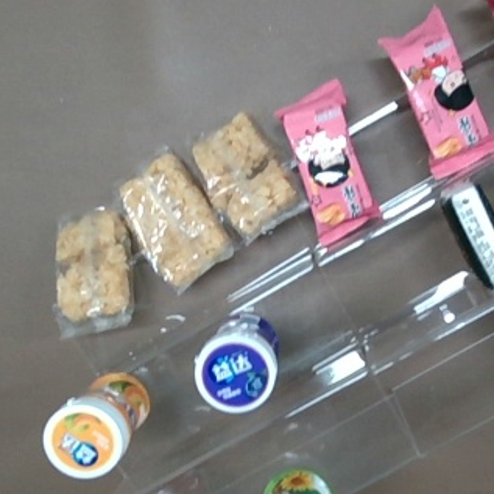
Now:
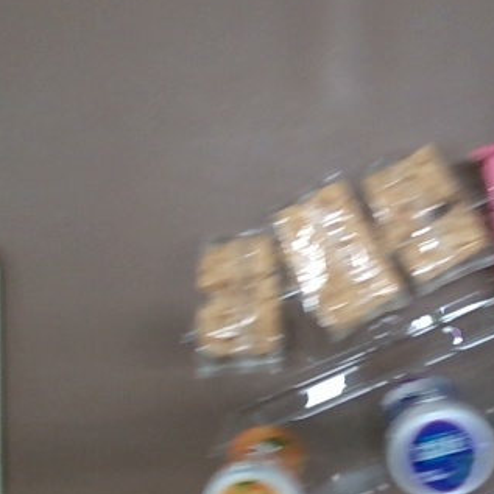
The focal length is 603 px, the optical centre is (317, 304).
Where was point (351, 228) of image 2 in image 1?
[181, 192]
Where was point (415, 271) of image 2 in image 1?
[239, 225]
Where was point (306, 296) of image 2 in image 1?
[150, 259]
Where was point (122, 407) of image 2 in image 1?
[11, 377]
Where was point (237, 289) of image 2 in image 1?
[89, 257]
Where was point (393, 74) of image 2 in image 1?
[208, 50]
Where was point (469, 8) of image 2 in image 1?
out of view
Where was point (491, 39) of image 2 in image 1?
[292, 9]
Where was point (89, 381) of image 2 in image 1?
out of view
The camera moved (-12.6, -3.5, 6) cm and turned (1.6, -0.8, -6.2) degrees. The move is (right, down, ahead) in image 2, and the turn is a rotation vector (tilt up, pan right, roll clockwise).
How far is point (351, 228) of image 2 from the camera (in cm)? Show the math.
Same point in image 1: (181, 192)
Lens distortion: small
With the camera's turn undone = (181, 192) rotated by (-1.6, 0.8, 6.2) degrees = (202, 196)
Disparity in x = 202 - 351 = -149 px
Pixels from centre = 202 - 317 = -115 px
Depth = (focal length * move right - pixels from centre * move ahead) / disparity = (603 * (-12.6) - (-115) * 6) / (-149) = (-7597.8 - (-690)) / (-149) = -6907.8 / (-149) = 46.4 cm
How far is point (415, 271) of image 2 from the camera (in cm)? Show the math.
Same point in image 1: (239, 225)
Lens distortion: small
With the camera's turn undone = (239, 225) rotated by (-1.6, 0.8, 6.2) degrees = (256, 235)
Disparity in x = 256 - 415 = -159 px
Pixels from centre = 256 - 317 = -61 px
Depth = (focal length * move right - pixels from centre * move ahead) / disparity = (603 * (-12.6) - (-61) * 6) / (-159) = (-7597.8 - (-366)) / (-159) = -7231.8 / (-159) = 45.5 cm
